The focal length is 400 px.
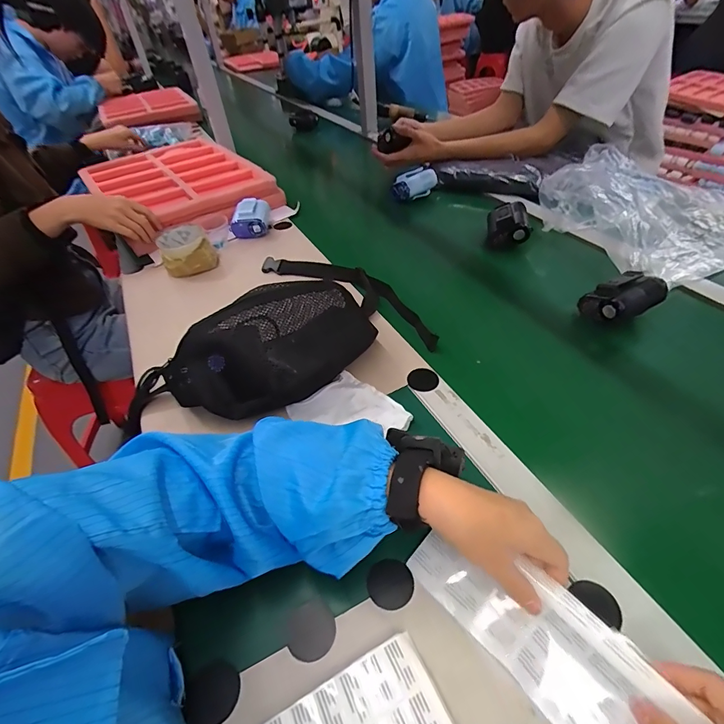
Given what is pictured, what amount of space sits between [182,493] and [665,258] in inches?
28.84

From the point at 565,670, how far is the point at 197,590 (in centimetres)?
26.4

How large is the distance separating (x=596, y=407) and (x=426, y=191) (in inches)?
23.08

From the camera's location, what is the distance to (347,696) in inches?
10.68

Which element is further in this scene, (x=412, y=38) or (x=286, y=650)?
(x=412, y=38)

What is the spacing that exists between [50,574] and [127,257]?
747 millimetres

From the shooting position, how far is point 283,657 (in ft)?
0.981

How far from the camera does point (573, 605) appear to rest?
28.3 cm

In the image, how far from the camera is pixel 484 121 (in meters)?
1.162

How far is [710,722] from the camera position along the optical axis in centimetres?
23.4

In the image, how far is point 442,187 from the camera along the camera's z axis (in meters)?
0.918

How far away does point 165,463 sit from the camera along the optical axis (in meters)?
0.296

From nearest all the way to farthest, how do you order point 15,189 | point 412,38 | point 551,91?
1. point 15,189
2. point 551,91
3. point 412,38

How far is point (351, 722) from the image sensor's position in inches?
10.31

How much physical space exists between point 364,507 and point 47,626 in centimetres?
18.0

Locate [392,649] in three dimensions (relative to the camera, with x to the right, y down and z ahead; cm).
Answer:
(2.2, 20.8, 28.7)

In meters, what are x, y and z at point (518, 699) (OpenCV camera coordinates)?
(0.107, 0.229, 0.270)

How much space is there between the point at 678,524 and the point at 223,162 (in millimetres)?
1126

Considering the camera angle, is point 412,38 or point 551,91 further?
point 412,38

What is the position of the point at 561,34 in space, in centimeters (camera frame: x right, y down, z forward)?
(49.9, -81.9, 99.3)

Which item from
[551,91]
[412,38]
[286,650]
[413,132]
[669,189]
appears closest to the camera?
[286,650]

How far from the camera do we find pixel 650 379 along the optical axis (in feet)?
1.680

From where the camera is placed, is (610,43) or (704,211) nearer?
(704,211)
